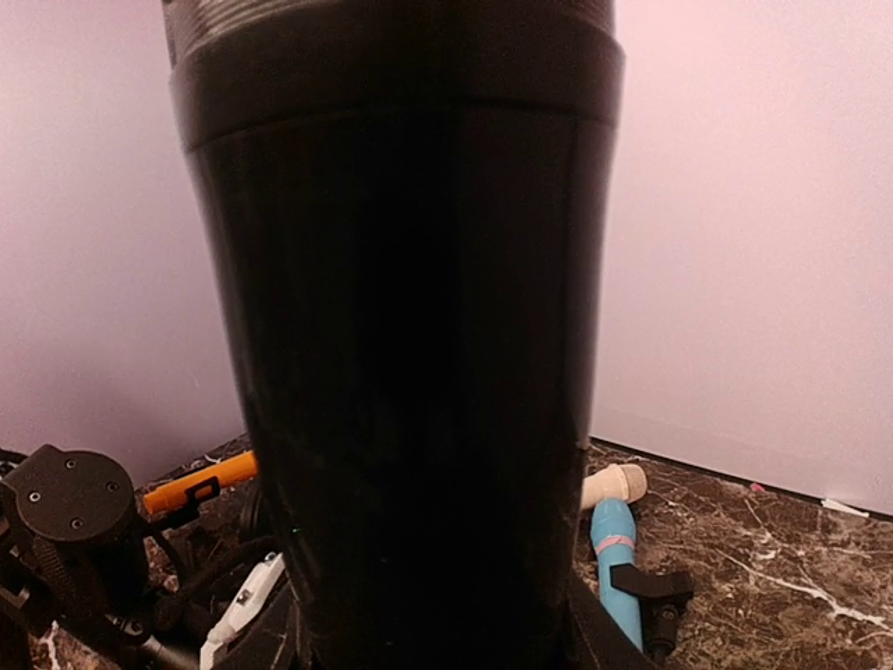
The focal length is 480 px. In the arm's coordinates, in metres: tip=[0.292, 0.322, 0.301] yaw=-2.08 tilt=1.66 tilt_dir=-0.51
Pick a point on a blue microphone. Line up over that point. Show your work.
Blue microphone: at (611, 533)
Where the gripper would land: below the image
Offset right in the image: about 0.136 m
Offset up in the image: about 0.242 m
Image right, in the arm's axes = (cos(yaw), sin(yaw)) = (cos(-2.08), sin(-2.08)) = (-0.487, -0.873)
Image up, in the arm's axes = (-sin(yaw), cos(yaw)) = (0.873, -0.487)
Move = offset right * image right + offset up * image up = 0.136 * (-0.487, -0.873) + 0.242 * (0.873, -0.487) = (0.145, -0.237) m
Goal = tip + move = (0.292, 0.322) + (0.145, -0.237) = (0.437, 0.085) m
Length of the move = sqrt(0.145^2 + (-0.237)^2) = 0.278 m
Lined up before the move (within 0.02 m)? 0.278 >= 0.02, so no
